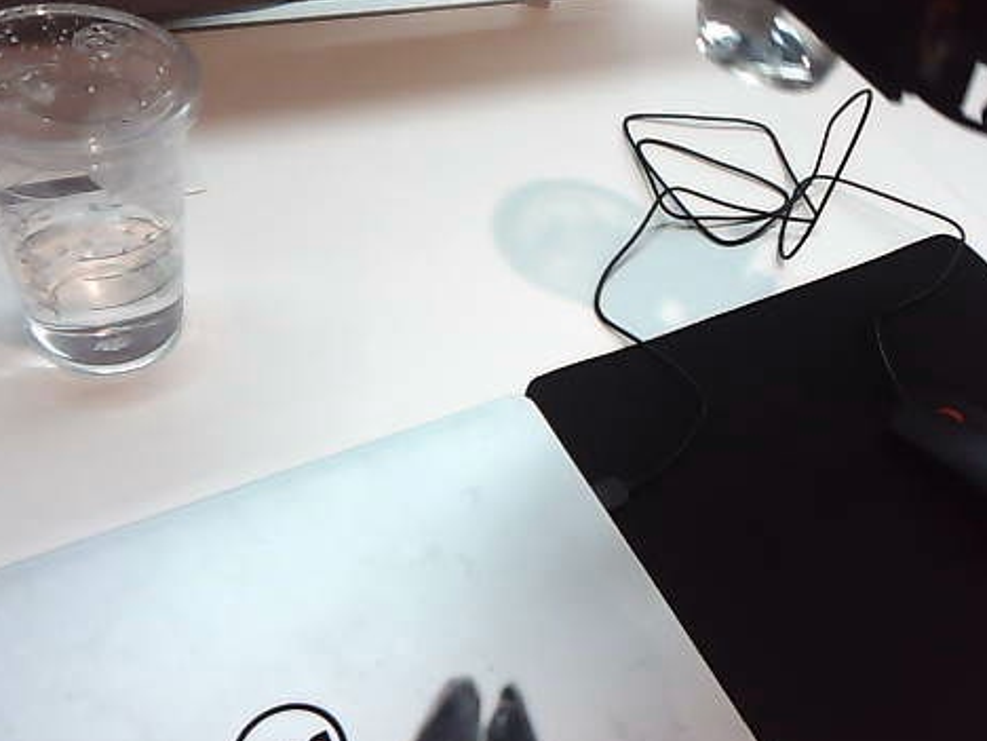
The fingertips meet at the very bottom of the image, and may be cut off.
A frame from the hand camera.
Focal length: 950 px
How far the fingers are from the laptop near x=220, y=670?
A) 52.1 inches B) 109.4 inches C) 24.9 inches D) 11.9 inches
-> D
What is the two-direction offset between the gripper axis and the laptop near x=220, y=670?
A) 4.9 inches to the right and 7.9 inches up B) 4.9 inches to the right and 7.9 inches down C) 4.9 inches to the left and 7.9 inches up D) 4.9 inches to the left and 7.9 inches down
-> D
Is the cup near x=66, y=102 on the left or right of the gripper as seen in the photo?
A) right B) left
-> B
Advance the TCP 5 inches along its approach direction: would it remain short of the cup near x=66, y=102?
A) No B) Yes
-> B
